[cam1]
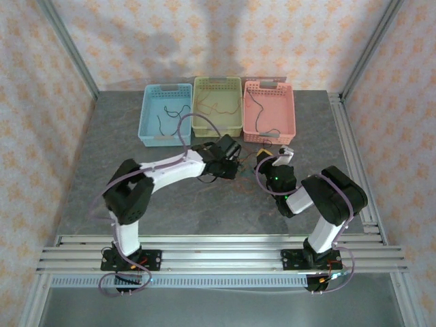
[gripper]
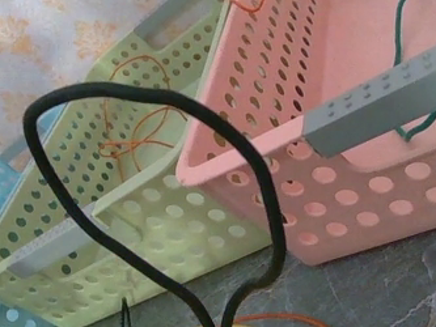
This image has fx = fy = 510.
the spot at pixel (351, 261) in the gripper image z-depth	0.230 meters
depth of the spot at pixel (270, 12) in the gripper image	0.338 meters
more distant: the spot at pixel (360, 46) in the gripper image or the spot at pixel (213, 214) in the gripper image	the spot at pixel (360, 46) in the gripper image
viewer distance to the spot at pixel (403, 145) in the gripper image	0.248 meters
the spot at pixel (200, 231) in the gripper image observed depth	0.267 meters
